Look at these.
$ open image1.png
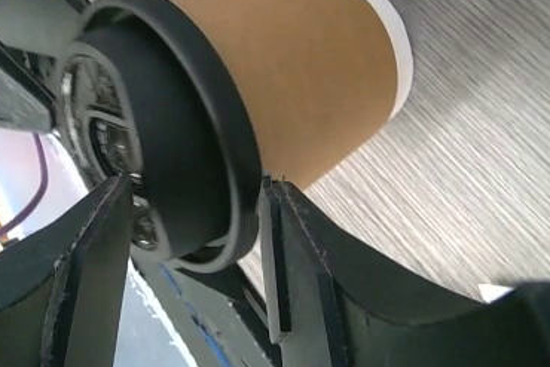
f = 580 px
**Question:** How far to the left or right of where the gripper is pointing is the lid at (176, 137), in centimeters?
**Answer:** 0.5 cm left.

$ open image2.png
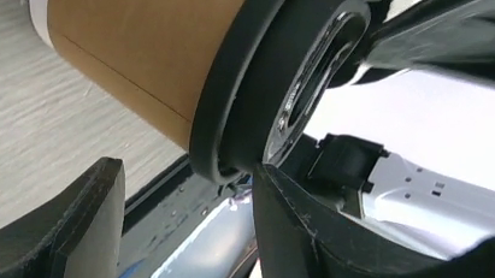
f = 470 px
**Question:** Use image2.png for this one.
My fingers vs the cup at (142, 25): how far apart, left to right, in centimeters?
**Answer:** 1.3 cm left.

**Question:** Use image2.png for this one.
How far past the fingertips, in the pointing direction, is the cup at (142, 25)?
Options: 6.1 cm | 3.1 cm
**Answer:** 3.1 cm

